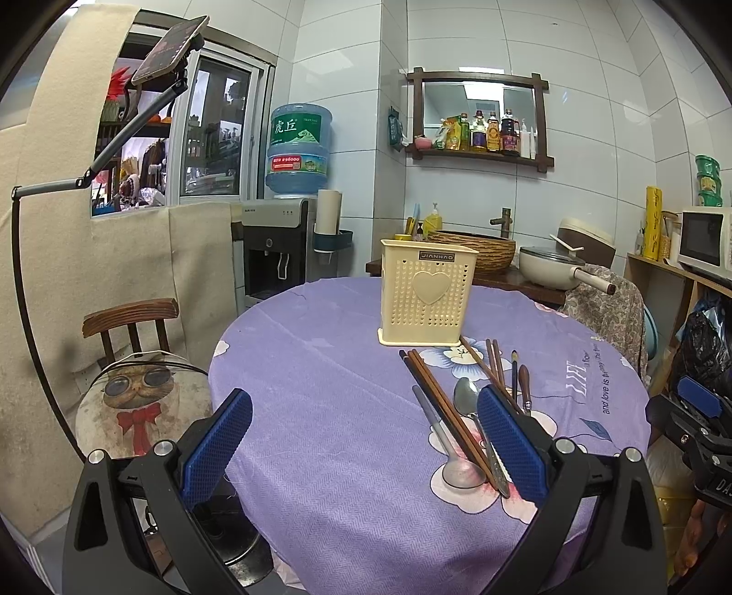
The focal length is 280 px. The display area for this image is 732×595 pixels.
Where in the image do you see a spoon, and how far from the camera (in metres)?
(457,471), 0.201 metres

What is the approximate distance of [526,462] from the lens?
65 mm

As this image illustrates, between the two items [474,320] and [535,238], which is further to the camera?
[535,238]

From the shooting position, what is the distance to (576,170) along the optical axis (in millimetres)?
987

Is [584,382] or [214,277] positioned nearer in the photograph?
[584,382]

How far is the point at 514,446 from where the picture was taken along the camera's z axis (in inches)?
2.91

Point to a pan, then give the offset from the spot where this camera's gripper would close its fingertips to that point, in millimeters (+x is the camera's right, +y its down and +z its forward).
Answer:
(554, 270), offset (657, -166, 683)

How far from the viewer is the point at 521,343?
1.426ft

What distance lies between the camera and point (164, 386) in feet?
1.39

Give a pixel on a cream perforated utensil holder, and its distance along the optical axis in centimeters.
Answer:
(427, 293), 40.2 centimeters

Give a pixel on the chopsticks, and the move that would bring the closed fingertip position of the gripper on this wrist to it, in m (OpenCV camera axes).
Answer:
(438,403), offset (0.082, 0.071, 0.162)

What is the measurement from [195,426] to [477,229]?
4.766 ft

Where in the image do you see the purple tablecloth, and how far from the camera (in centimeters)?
[330,412], 27.6 centimeters

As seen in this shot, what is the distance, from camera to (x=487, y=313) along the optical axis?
58.1 centimetres

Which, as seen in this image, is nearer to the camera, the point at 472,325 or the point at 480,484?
the point at 480,484

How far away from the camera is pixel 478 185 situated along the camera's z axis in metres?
1.25

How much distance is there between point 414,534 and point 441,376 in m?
0.22

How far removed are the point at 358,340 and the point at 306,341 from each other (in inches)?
3.25

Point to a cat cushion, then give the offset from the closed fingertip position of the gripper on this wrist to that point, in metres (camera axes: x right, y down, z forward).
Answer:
(141,403), offset (-0.400, 0.135, 0.230)

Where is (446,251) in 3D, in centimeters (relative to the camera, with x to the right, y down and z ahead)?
(11.3, -8.1, 37.9)

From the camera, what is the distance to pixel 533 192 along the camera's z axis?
113.3 cm

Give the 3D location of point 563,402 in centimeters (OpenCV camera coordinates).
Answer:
(24.2, 11.5, 26.8)

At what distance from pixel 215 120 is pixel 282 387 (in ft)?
4.00
